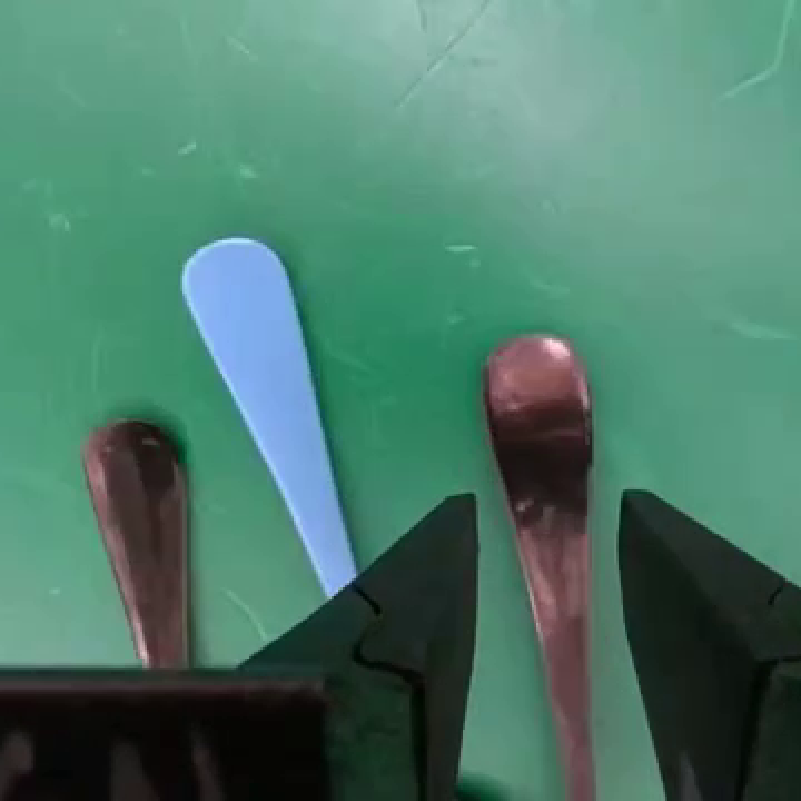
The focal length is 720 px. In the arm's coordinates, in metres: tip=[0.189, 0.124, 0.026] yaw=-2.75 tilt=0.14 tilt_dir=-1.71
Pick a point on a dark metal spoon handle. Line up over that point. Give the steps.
Dark metal spoon handle: at (541, 434)
Where the gripper would land: (507, 451)
Offset right in the picture ≈ 0.007 m
Offset up in the picture ≈ 0.003 m
Picture right, in the arm's axes = (cos(yaw), sin(yaw)) = (cos(-2.75), sin(-2.75)) = (-0.924, -0.382)
Picture up, in the arm's axes = (-sin(yaw), cos(yaw)) = (0.382, -0.924)
Move = offset right × picture right + offset up × picture up = 0.007 × (-0.924, -0.382) + 0.003 × (0.382, -0.924) = (-0.005, -0.005) m
New position = tip + move = (0.189, 0.124) + (-0.005, -0.005) = (0.184, 0.119) m
Distance to move = √((-0.005)² + (-0.005)²) = 0.007 m
Lined up already (within 0.02 m)? 0.007 < 0.02, so yes
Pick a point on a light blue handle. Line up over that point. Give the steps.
Light blue handle: at (263, 357)
Where the gripper would land: (507, 451)
Offset right in the picture ≈ -0.048 m
Offset up in the picture ≈ 0.019 m
Picture right, in the arm's axes = (cos(yaw), sin(yaw)) = (cos(-2.75), sin(-2.75)) = (-0.924, -0.382)
Picture up, in the arm's axes = (-sin(yaw), cos(yaw)) = (0.382, -0.924)
Move = offset right × picture right + offset up × picture up = -0.048 × (-0.924, -0.382) + 0.019 × (0.382, -0.924) = (0.052, 0.001) m
New position = tip + move = (0.189, 0.124) + (0.052, 0.001) = (0.241, 0.125) m
Distance to move = √(0.052² + 0.001²) = 0.052 m
Lined up already (within 0.02 m)? 0.052 ≥ 0.02, so no
